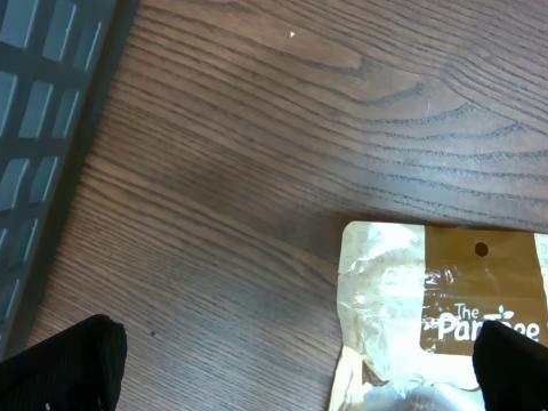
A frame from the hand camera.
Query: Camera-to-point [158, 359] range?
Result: approximately 25.9 centimeters
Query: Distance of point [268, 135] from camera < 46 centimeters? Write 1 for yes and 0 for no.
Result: 1
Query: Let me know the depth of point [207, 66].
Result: approximately 23.2 centimeters
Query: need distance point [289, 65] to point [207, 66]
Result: approximately 5.1 centimeters
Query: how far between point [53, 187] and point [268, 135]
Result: approximately 12.5 centimeters
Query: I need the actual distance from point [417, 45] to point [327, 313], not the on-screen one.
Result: approximately 17.4 centimeters
